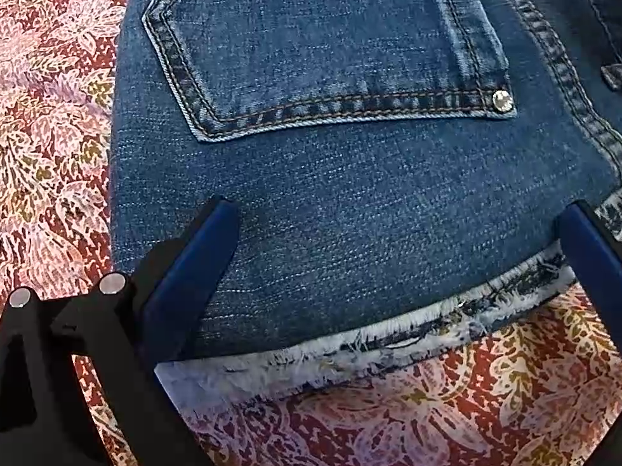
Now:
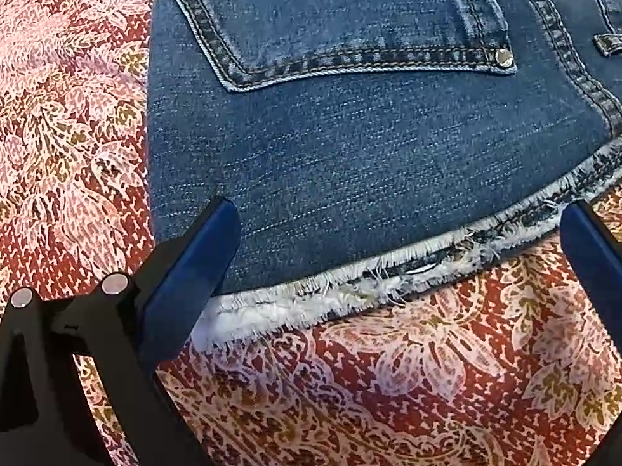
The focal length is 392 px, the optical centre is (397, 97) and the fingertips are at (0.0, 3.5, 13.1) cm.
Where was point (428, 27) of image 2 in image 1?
[417, 68]
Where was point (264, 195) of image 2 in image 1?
[239, 260]
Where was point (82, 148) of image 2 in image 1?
[47, 185]
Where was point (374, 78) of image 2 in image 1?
[354, 130]
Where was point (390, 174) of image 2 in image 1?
[371, 239]
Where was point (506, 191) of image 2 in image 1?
[502, 256]
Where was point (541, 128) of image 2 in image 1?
[542, 182]
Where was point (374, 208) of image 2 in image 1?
[353, 277]
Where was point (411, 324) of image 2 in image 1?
[392, 399]
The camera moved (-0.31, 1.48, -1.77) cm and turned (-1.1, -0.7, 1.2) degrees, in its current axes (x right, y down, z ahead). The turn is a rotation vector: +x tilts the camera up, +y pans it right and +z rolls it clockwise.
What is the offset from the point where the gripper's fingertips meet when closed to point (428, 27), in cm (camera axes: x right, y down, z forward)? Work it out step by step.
Match in image 1: (417, 68)
Lens distortion: small
Without the rotation = (417, 68) rotated by (1.1, 0.7, -1.2) degrees = (421, 60)
Disparity in y = 60 − 27 = 33 px
Pixels from centre = 60 − 97 = -37 px
Depth = (focal length × move down − pixels from centre × move ahead) ÷ disparity = (392 × 1.48 − (-37) × (-1.77)) ÷ 33 = (580.16 − 65.49) ÷ 33 = 514.67 ÷ 33 = 15.6 cm
Right of the camera = (x − centre x) × depth ÷ focal length = (428 − 397) × 15.6 ÷ 392 = 1.2 cm
Down from the camera = (y − centre y) × depth ÷ focal length = (27 − 97) × 15.6 ÷ 392 = -2.8 cm
From the fingertips = (right, down, depth) − fingertips = (1.2, -2.8, 15.6) − (0.0, 3.5, 13.1) = (1.2, -6.3, 2.5) cm
Between the fingers? no
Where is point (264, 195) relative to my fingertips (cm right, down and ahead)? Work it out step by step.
Match in image 1: (239, 260)
Lens distortion: too large to triangulate
Depth by eye ≈ 11.6 cm
Right of the camera ≈ -4.2 cm
Down from the camera ≈ 3.1 cm
From the fingertips = (right, down, depth) − fingertips = (-4.2, 3.1, 11.6) − (0.0, 3.5, 13.1) = (-4.2, -0.4, -1.5) cm
Between the fingers? maybe
